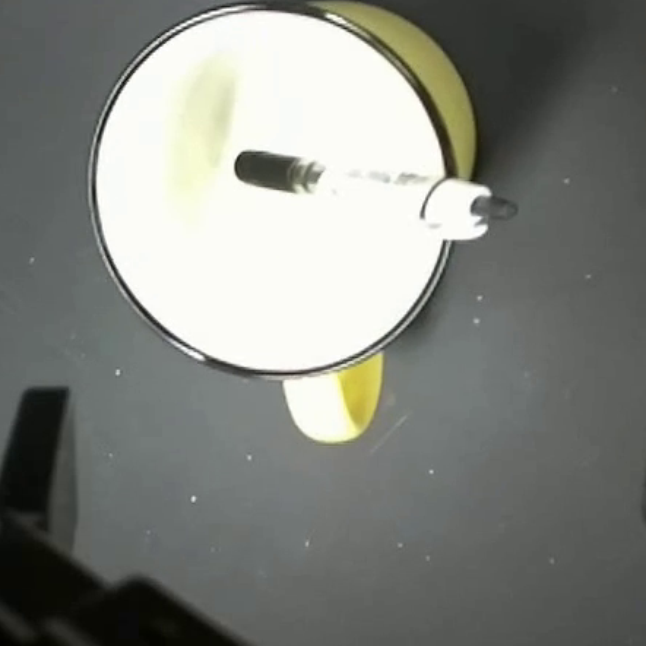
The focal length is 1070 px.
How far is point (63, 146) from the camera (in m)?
0.392
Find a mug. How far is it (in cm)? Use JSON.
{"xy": [320, 75], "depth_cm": 28.6}
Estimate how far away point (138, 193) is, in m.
0.303
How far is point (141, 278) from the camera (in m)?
0.297
